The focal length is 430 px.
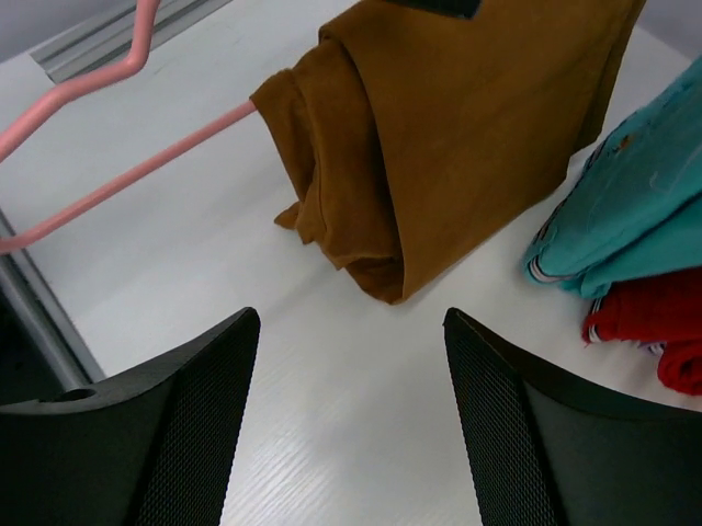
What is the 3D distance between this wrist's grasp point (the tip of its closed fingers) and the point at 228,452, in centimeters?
5.8

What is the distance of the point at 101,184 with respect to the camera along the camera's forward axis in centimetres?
43.0

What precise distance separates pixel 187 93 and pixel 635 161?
0.436 m

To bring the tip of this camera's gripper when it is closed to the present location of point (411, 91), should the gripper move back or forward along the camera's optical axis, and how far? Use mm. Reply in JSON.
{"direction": "forward", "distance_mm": 50}

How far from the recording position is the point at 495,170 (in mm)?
294

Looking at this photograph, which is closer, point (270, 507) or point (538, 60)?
point (538, 60)

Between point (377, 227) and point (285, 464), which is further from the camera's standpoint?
point (285, 464)

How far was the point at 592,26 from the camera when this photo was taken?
0.820 ft

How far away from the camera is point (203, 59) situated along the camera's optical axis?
0.491m

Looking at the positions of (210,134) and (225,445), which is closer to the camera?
(225,445)

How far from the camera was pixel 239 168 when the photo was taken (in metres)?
0.440

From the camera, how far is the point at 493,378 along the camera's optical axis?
0.331ft

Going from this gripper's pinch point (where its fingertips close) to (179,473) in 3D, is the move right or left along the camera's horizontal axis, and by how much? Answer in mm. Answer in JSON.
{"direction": "left", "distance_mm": 34}

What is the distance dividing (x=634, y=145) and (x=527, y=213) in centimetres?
14.6

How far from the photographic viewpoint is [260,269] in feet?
1.311

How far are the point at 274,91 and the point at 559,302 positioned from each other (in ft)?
1.066

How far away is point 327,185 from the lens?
209 millimetres

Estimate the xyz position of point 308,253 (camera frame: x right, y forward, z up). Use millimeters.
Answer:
(-45, 406, 12)

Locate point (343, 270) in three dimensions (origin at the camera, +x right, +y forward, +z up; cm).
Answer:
(-1.1, 40.1, -0.4)

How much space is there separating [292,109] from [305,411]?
25.7 cm

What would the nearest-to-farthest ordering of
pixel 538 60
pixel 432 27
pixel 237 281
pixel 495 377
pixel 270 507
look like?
pixel 495 377 < pixel 432 27 < pixel 538 60 < pixel 270 507 < pixel 237 281

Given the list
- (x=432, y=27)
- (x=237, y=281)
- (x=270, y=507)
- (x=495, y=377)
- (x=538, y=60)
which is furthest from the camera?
(x=237, y=281)

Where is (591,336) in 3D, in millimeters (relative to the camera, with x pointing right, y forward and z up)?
(201, 363, -61)

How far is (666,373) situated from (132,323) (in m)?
0.416

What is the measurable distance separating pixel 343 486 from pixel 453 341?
246mm

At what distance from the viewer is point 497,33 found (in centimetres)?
21.8

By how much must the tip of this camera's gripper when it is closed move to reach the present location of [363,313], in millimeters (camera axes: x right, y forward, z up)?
(8, 236, -26)
